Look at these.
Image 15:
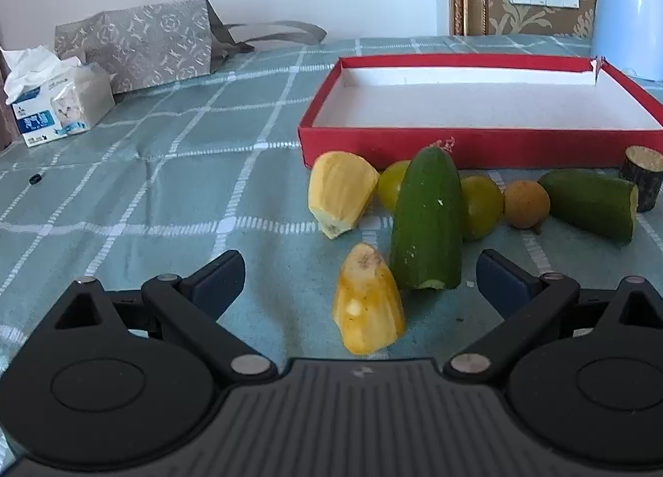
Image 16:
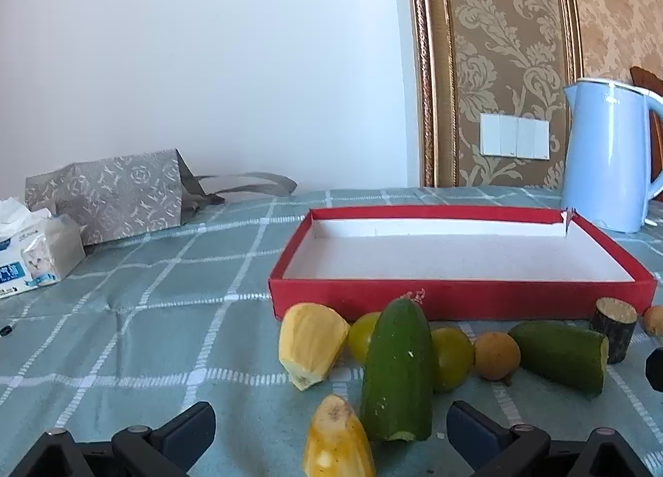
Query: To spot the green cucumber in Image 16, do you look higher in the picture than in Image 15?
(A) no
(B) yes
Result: (A)
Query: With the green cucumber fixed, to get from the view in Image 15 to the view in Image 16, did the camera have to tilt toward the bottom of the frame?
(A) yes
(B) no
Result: (B)
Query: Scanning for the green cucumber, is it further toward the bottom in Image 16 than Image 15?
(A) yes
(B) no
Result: (A)
